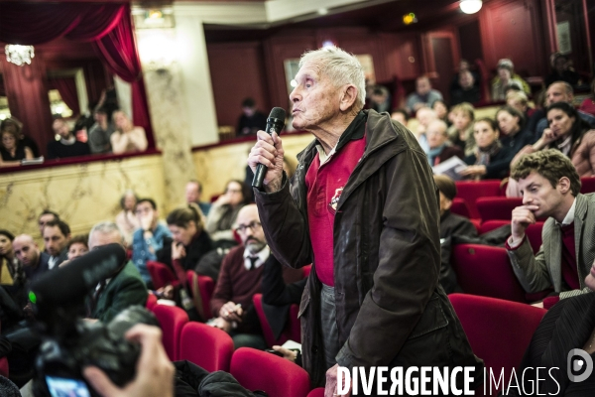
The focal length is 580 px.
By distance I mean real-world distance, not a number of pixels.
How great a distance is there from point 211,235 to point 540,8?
395 centimetres

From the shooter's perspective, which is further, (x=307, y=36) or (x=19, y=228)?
(x=307, y=36)

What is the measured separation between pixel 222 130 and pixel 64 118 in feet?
8.40

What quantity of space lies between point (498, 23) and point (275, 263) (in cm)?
694

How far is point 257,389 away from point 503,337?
800 mm

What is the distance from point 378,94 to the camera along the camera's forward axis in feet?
27.3

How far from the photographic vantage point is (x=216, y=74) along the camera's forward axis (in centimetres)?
959

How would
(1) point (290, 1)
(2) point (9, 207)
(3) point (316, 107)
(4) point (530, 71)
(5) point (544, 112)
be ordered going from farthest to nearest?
(1) point (290, 1) > (4) point (530, 71) > (2) point (9, 207) > (5) point (544, 112) > (3) point (316, 107)

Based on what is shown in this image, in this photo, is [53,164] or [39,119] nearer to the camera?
[53,164]

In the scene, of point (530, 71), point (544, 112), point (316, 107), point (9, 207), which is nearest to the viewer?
point (316, 107)

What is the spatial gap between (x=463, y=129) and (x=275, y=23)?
15.0ft

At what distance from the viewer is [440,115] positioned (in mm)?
6699

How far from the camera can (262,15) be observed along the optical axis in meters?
8.91

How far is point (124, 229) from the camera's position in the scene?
553 cm

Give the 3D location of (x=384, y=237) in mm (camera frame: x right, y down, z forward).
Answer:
(213, 96, 1416)

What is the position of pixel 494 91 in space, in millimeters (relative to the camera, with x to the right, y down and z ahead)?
(2781, -1506, 8133)

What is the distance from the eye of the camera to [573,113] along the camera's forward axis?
11.9 feet

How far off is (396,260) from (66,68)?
9101 mm

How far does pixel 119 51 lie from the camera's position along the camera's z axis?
712 cm

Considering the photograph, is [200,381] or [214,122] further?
[214,122]

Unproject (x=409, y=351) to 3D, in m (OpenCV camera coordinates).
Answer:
(0.28, 0.38, 1.43)

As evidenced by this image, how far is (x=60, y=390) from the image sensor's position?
949 millimetres

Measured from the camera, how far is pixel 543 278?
2.28 meters
